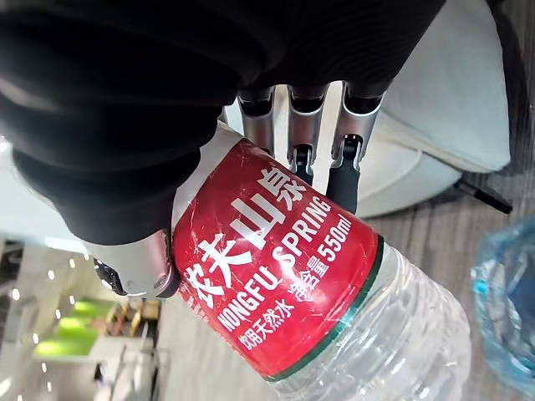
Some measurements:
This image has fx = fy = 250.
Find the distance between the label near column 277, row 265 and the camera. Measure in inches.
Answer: 3.2
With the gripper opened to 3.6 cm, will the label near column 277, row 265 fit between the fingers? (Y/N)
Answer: N
